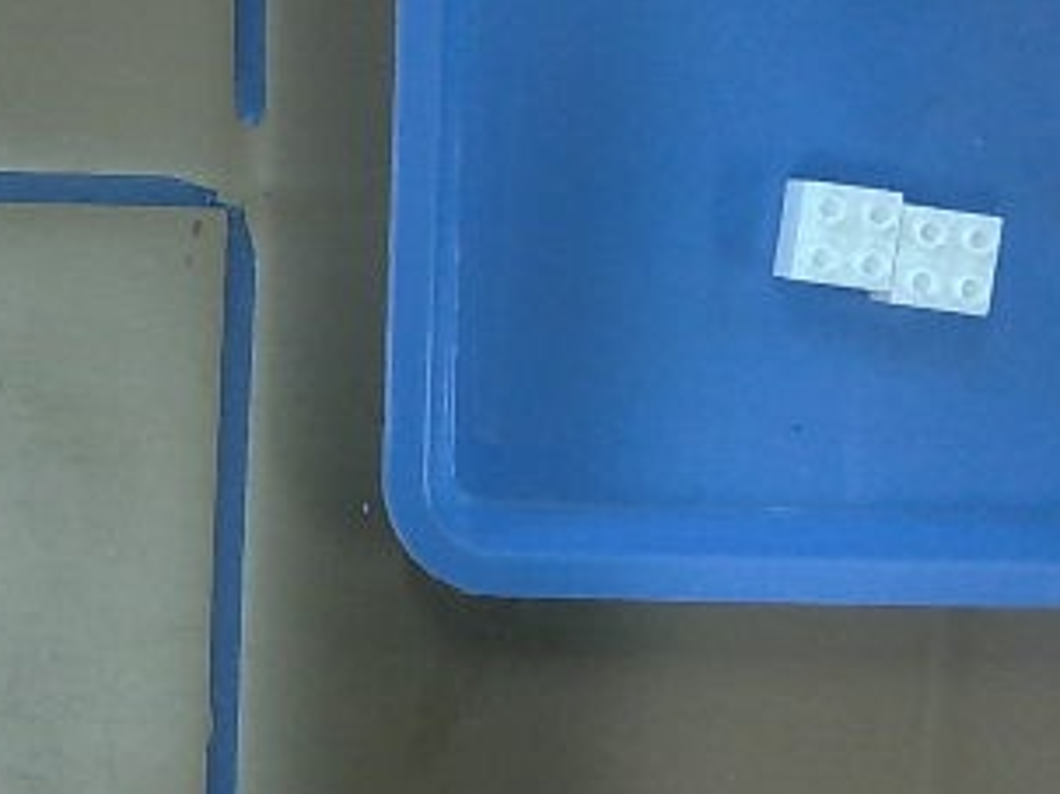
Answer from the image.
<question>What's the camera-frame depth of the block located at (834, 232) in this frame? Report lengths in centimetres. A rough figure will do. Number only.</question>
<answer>52</answer>
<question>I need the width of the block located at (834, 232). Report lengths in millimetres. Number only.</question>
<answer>35</answer>
